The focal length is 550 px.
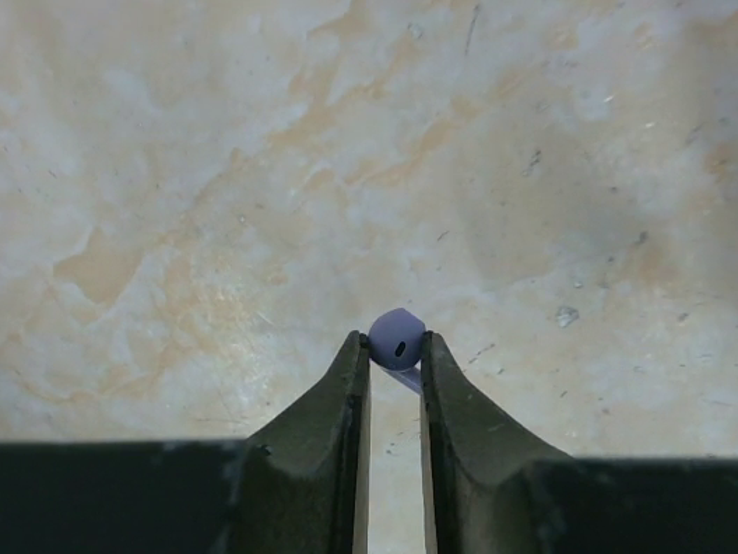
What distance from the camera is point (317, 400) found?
0.098 m

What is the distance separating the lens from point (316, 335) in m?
0.236

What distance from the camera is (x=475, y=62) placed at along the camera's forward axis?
0.209m

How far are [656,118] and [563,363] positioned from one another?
104mm

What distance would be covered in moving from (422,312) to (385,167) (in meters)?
0.062

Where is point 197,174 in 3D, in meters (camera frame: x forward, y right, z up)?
(0.230, -0.071, 0.043)

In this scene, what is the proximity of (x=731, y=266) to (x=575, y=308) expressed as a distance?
6.4cm

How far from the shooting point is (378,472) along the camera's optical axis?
0.244 metres

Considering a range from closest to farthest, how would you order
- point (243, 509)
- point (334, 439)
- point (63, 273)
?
point (243, 509)
point (334, 439)
point (63, 273)

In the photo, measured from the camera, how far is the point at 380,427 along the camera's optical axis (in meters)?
0.240

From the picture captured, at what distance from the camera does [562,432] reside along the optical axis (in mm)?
231

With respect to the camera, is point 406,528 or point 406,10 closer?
point 406,10

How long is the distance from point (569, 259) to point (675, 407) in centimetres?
7.9

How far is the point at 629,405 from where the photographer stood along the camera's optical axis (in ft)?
0.741

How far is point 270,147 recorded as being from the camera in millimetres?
224

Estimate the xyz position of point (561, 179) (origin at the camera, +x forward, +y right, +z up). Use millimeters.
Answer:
(213, 76, 39)

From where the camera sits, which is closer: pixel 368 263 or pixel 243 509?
pixel 243 509

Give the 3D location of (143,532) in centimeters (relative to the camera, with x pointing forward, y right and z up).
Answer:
(3.1, -1.3, -1.5)

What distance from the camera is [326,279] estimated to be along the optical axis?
231 millimetres

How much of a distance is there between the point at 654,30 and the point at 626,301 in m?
0.105

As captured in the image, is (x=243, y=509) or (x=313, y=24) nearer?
(x=243, y=509)

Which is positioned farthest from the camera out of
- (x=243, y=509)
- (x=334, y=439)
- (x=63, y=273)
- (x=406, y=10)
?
(x=63, y=273)

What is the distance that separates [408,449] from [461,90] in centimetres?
15.3
